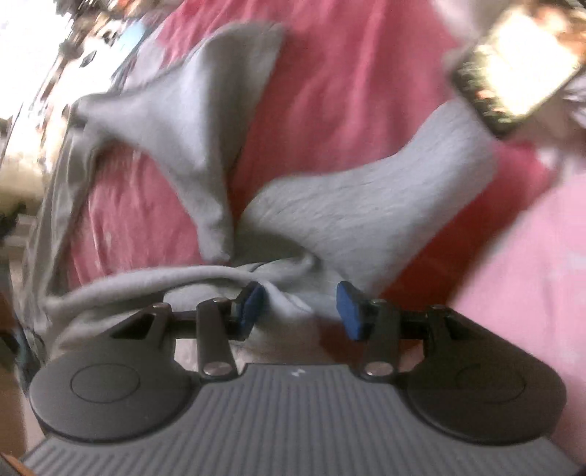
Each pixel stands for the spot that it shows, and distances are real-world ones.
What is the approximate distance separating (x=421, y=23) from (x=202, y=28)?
0.25 m

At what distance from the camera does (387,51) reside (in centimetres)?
19.1

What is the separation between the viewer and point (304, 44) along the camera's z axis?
0.687 feet

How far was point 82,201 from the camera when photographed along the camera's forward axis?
26.6 centimetres

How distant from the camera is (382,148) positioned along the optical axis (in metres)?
0.19

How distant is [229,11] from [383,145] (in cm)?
25.8

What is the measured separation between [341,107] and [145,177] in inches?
7.78

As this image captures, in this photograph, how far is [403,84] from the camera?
0.19 meters

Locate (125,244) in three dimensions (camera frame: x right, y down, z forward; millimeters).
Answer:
(-181, 9, 246)

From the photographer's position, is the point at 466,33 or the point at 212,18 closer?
the point at 466,33

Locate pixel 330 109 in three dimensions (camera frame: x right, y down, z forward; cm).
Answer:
(2.7, -10.2, 20.2)

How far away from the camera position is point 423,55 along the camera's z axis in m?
0.18

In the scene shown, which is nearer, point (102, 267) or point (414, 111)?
point (414, 111)

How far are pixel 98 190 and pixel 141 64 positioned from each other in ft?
0.60

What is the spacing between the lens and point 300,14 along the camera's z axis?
0.21 m

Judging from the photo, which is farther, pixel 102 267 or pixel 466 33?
pixel 102 267

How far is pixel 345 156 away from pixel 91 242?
301 millimetres

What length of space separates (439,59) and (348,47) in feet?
0.27

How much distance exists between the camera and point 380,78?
0.632 ft

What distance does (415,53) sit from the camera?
0.606ft

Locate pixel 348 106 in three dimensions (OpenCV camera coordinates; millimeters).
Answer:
(41, -103, 199)
